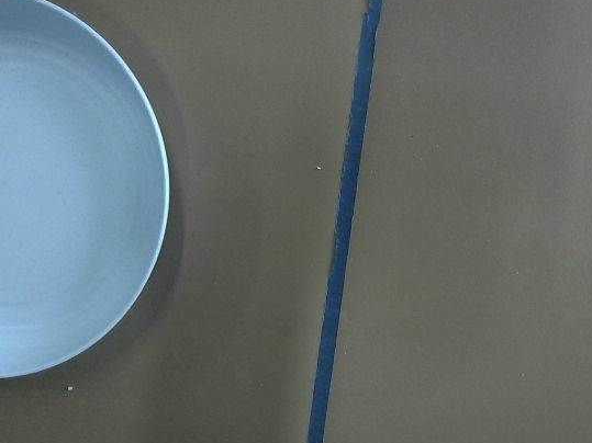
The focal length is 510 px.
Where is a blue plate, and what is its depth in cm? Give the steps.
Position in the image: (67, 182)
Opposite edges: (85, 24), (85, 350)
Size in the image = 350 - 24 = 326 px
Real size ~ 18.8 cm
Distance from the camera = focal length * real size / size in the image = 510 * 18.8 / 326 = 29.4 cm
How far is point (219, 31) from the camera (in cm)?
30.9
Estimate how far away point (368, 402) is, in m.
0.319
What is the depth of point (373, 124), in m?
0.309
